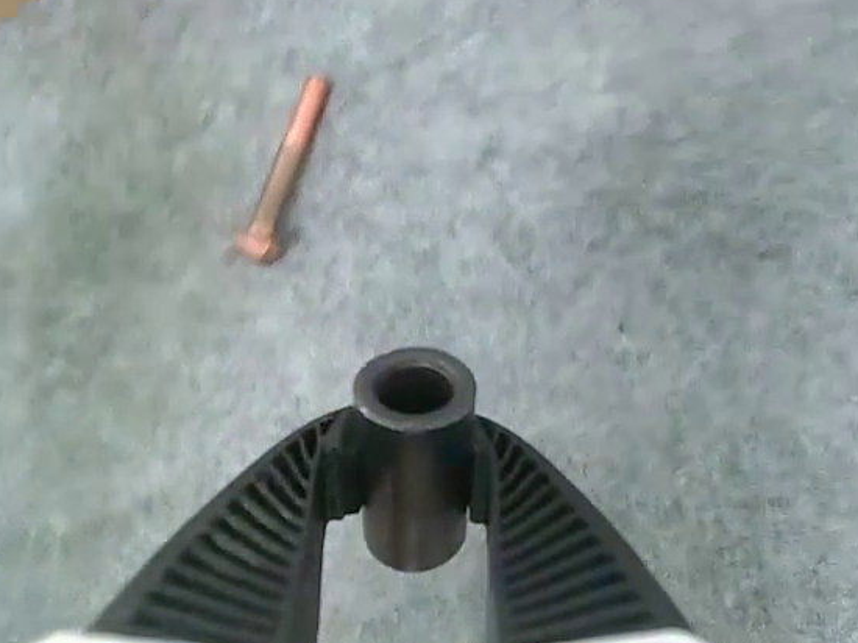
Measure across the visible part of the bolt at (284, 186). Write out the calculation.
Real size ≈ 7.5 cm
Edge pixels: (252, 259), (330, 84)
Apparent size = sqrt((330 - 252)^2 + (259 - 84)^2) = 192 px
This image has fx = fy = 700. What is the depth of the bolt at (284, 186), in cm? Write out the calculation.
Distance = focal length * real size / apparent size = 700 * 7.5 / 192 = 27.3 cm
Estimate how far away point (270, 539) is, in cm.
9.5
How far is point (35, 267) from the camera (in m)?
0.279
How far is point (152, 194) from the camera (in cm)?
27.8
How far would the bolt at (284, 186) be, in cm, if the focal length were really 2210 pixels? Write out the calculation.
Distance = focal length * real size / apparent size = 2210 * 7.5 / 192 = 86.3 cm
